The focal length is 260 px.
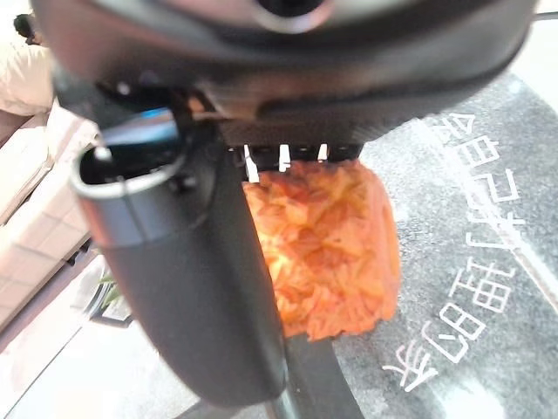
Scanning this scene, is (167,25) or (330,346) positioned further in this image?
(330,346)

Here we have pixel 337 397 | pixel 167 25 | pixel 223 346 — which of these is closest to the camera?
pixel 167 25

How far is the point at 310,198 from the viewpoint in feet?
0.345

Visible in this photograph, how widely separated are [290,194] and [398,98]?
64mm

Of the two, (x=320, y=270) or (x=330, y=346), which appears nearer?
(x=320, y=270)

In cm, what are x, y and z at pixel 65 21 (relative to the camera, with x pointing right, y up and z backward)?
(-2.9, 2.7, -3.5)

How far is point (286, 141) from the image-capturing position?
3.15 inches

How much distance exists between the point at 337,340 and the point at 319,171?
102 millimetres

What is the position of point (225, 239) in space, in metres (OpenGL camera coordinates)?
(-0.010, -0.004, -0.050)

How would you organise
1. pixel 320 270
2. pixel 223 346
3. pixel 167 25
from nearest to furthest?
pixel 167 25 < pixel 223 346 < pixel 320 270

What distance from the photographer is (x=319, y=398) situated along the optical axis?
0.140 meters

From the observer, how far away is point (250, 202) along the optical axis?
4.38 inches

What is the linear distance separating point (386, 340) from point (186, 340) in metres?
0.121

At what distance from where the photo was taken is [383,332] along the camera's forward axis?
0.140 metres

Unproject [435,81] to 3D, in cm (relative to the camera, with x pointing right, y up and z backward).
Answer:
(2.7, 2.3, -4.4)

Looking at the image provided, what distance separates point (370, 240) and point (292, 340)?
0.092 meters

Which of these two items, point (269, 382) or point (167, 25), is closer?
point (167, 25)

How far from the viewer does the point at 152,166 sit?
4.5 cm

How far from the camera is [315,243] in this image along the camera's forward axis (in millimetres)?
99

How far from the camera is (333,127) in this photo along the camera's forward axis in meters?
0.069

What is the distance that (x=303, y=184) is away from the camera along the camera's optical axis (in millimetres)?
110

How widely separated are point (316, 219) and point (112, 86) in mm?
75

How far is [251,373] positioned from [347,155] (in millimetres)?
90
